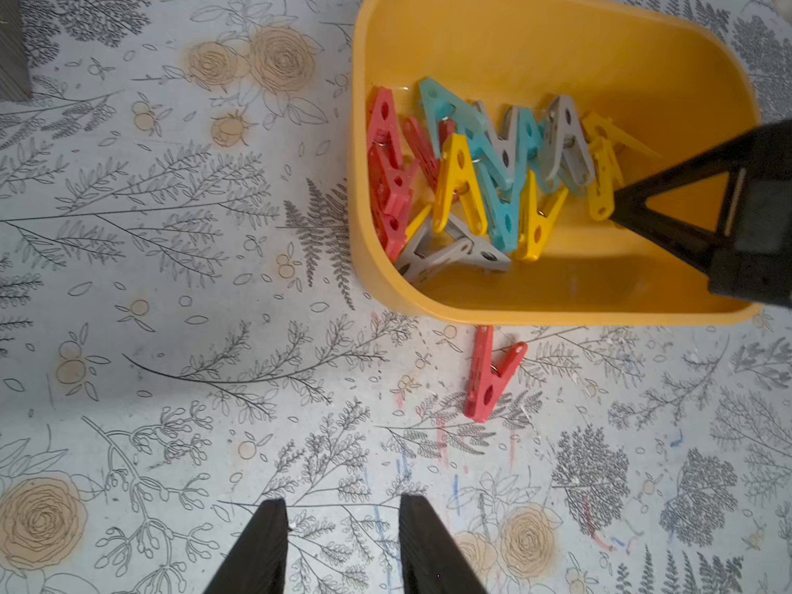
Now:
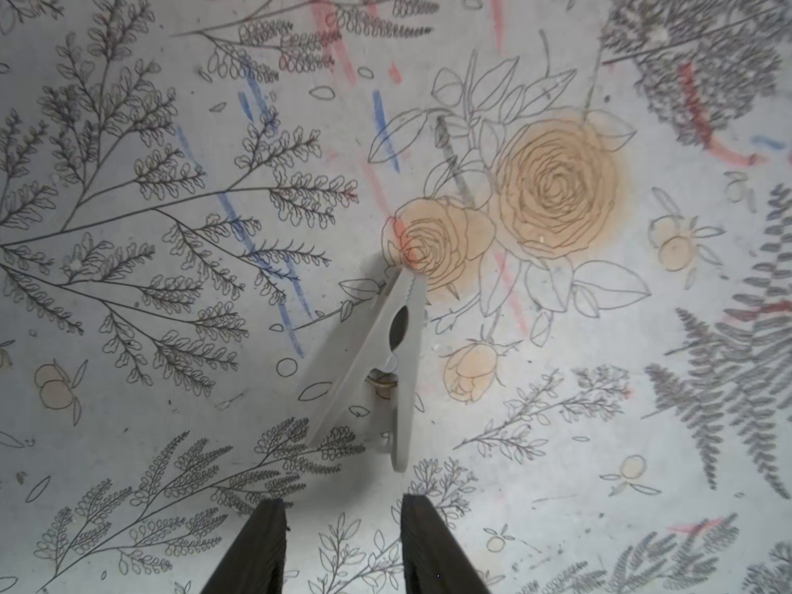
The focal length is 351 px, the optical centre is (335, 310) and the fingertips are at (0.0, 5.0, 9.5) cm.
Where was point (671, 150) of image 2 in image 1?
[577, 535]
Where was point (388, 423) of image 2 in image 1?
out of view
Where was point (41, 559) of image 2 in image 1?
out of view
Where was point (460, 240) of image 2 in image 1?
[480, 558]
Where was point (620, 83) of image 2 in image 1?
[558, 498]
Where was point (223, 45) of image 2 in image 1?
[395, 436]
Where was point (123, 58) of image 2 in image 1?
[350, 430]
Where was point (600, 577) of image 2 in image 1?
out of view
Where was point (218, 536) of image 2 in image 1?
out of view
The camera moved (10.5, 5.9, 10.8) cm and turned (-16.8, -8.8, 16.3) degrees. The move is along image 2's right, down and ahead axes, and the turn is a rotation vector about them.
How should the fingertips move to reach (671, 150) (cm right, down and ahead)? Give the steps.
Match in image 1: (577, 535)
Lens distortion: small, but non-square pixels can throw off triangulation
Depth by eye ≈ 10.2 cm
Right of the camera ≈ 9.8 cm
Down from the camera ≈ -4.4 cm
From the fingertips = (right, down, depth) - fingertips = (9.8, -4.4, 10.2) - (0.0, 5.0, 9.5) = (9.8, -9.4, 0.7) cm
Between the fingers? no
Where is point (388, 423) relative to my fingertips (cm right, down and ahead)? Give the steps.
Match in image 1: out of view, so can't triangulate
Depth by eye ≈ 10.9 cm
Right of the camera ≈ 1.6 cm
Down from the camera ≈ 3.3 cm
From the fingertips = (right, down, depth) - fingertips = (1.6, 3.3, 10.9) - (0.0, 5.0, 9.5) = (1.6, -1.7, 1.4) cm
Between the fingers? no
